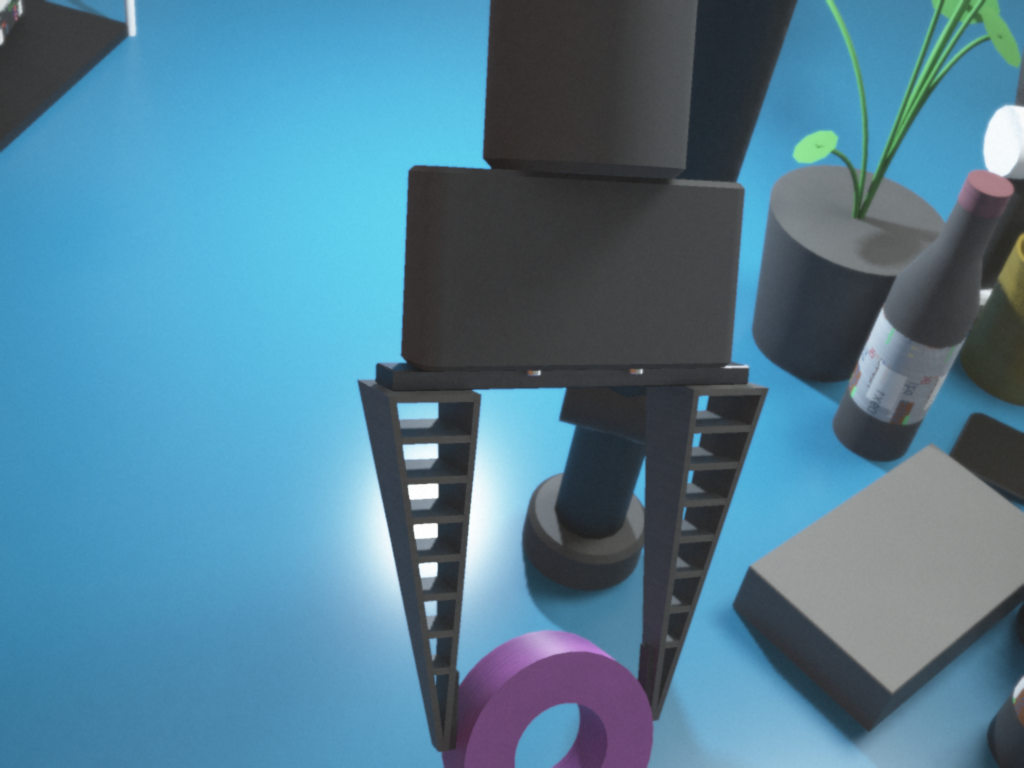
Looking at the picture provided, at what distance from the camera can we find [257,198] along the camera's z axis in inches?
42.88

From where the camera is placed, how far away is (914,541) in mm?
851

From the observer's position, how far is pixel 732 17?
1.731 feet

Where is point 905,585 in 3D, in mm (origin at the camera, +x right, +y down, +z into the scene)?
(251, 128, 822)

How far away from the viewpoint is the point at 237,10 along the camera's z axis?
1316 mm

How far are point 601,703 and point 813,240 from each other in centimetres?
61.0

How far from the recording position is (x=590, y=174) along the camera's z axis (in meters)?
0.37

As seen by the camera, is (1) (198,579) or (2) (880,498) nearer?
(1) (198,579)

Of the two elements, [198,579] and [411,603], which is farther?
[198,579]

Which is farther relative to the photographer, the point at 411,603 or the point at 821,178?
the point at 821,178

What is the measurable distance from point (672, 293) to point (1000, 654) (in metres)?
0.57

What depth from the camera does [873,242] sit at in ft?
3.13

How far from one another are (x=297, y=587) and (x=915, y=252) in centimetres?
50.8

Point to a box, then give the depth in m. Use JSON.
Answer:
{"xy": [891, 583], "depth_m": 0.821}

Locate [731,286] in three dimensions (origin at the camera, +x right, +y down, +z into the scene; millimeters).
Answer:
(67, -30, 393)

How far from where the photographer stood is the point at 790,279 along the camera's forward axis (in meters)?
0.96

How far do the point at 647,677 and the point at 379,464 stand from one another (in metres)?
0.12

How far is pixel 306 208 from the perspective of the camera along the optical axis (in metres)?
1.09
